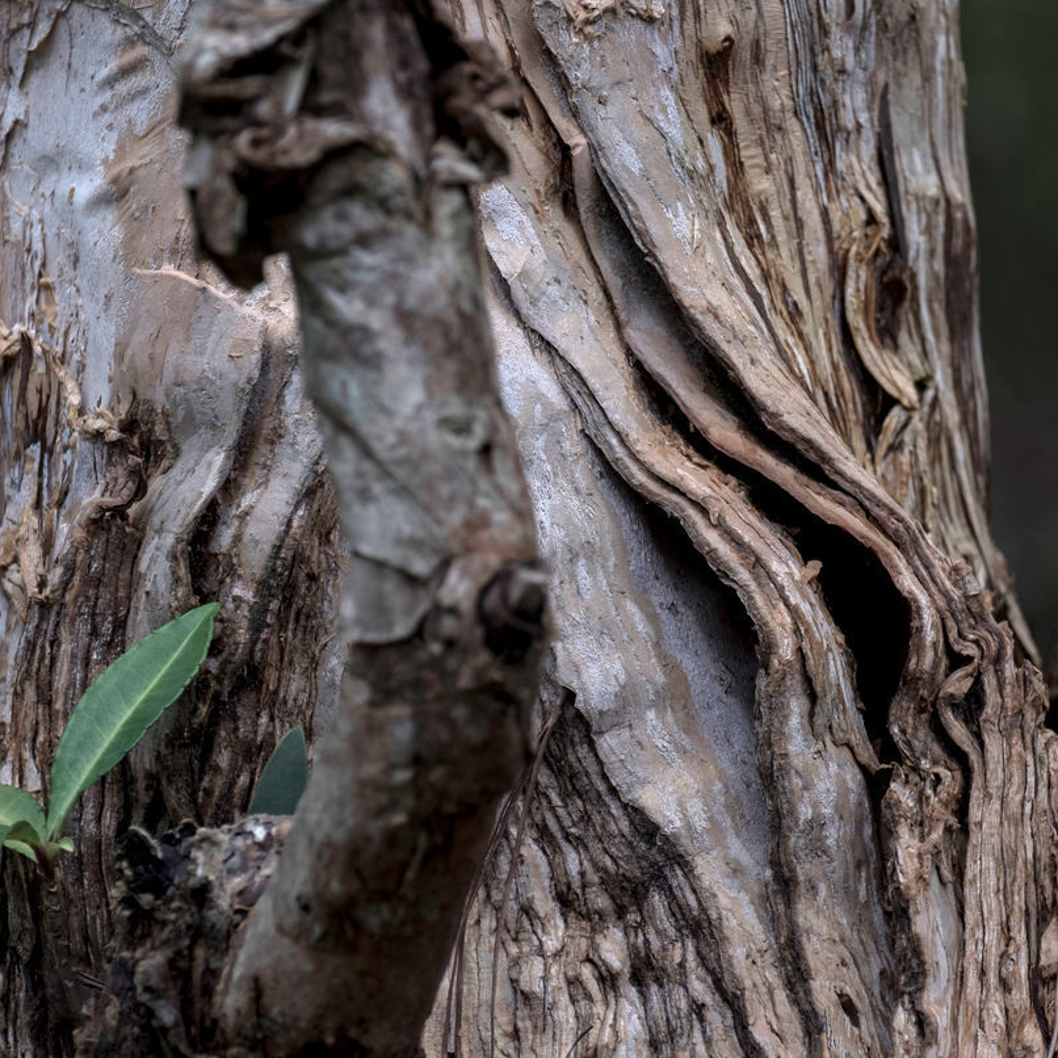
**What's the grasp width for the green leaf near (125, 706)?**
1.7 cm

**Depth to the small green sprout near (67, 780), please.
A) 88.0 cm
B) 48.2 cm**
B

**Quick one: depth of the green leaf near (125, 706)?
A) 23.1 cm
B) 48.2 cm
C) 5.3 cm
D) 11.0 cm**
B

